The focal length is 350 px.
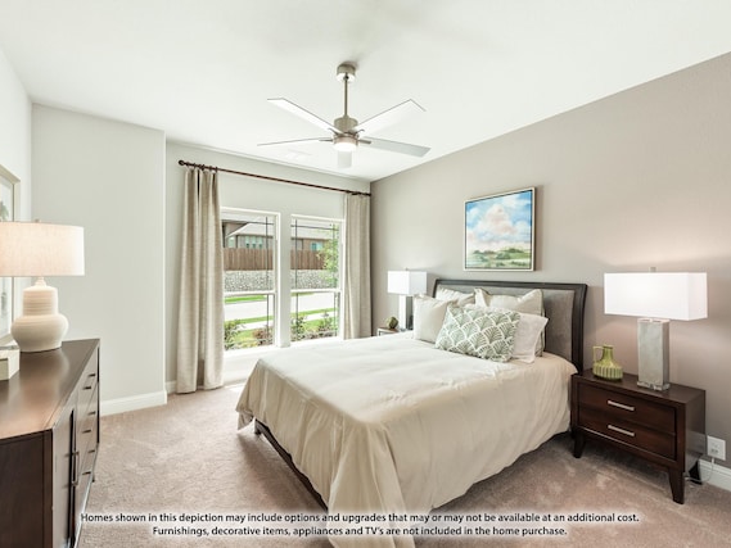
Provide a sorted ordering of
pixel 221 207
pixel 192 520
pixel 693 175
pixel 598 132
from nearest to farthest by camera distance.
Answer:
pixel 192 520
pixel 693 175
pixel 598 132
pixel 221 207

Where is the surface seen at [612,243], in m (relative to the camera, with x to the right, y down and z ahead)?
(1.94, -0.24, 2.76)

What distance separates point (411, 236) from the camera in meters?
4.62

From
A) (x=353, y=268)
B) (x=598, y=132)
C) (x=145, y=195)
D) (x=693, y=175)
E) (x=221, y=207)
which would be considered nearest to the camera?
(x=693, y=175)

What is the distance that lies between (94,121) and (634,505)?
16.3 ft

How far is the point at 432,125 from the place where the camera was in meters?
3.24

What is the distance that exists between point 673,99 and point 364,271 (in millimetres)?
3678

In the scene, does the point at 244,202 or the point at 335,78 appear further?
the point at 244,202

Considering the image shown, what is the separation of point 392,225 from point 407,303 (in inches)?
48.0

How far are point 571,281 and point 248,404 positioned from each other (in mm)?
2888

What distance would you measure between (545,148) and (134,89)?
3.45m

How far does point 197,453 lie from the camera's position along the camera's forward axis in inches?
99.3

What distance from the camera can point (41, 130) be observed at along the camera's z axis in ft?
9.39

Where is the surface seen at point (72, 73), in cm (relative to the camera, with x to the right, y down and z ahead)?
(-208, -142, 242)

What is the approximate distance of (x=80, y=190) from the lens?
3017mm

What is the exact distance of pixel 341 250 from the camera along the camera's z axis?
16.9ft

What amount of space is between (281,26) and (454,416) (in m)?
2.39

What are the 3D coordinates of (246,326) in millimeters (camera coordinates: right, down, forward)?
(-1543, 677, 4422)

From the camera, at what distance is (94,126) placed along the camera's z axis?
121 inches

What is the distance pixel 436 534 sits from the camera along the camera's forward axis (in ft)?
5.93

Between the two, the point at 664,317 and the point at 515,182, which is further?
the point at 515,182

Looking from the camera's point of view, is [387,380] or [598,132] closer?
[387,380]

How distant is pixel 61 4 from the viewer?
1.79 meters
